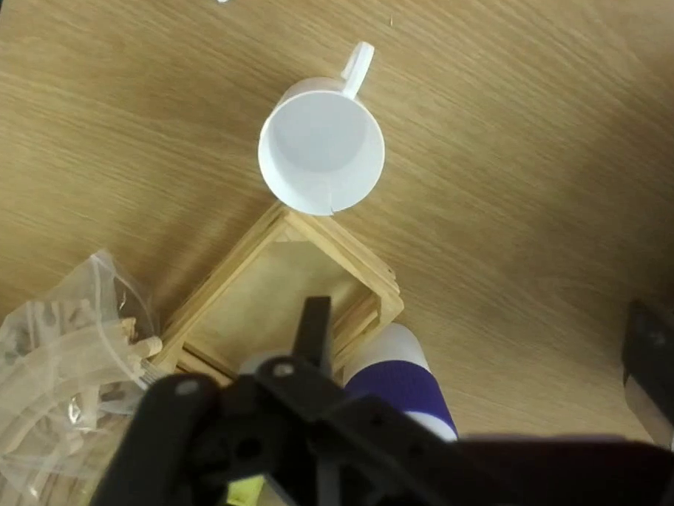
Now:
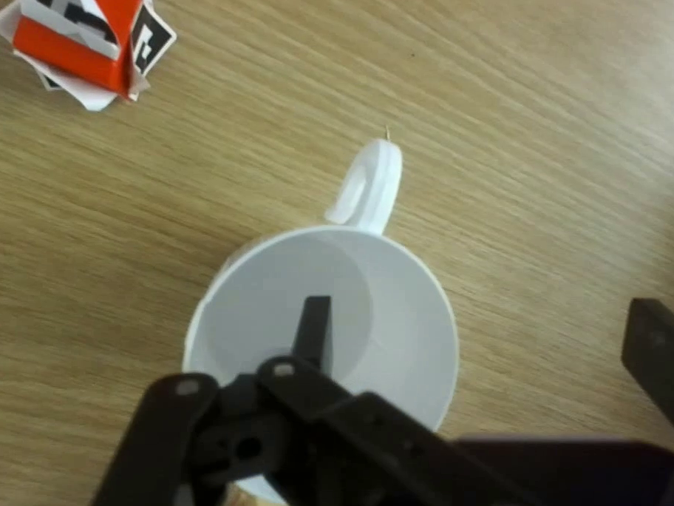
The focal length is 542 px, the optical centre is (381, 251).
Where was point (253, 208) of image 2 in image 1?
[305, 60]
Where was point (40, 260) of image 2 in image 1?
[191, 77]
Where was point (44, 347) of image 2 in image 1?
[193, 124]
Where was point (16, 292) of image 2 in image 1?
[180, 93]
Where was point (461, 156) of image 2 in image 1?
[438, 39]
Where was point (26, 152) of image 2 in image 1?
[185, 15]
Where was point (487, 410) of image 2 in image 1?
[432, 198]
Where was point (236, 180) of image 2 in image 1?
[296, 42]
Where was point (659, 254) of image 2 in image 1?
[568, 120]
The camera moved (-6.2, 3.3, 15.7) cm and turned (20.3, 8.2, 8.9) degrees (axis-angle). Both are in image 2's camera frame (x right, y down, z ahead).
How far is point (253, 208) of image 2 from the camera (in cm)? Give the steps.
In image 1: (305, 60)
Lens distortion: small
With the camera's turn undone = (305, 60) rotated by (-20.3, -8.2, -8.9) degrees = (216, 276)
Parallax in y = 276 - 208 = 68 px
Pixels from centre = 276 - 251 = 25 px
Depth = (focal length * move down - pixels from centre * move ahead) / parallax = (542 * 3.3 - 25 * 15.7) / 68 = (1788.6 - 392.5) / 68 = 1396.1 / 68 = 20.5 cm
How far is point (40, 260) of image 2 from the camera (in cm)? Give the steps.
In image 1: (191, 77)
Lens distortion: small
With the camera's turn undone = (191, 77) rotated by (-20.3, -8.2, -8.9) degrees = (97, 308)
Parallax in x = 97 - 40 = 57 px
Pixels from centre = 97 - 381 = -284 px
Depth = (focal length * move right - pixels from centre * move ahead) / parallax = (542 * (-6.2) - (-284) * 15.7) / 57 = (-3360.4 - (-4458.8)) / 57 = 1098.4 / 57 = 19.3 cm
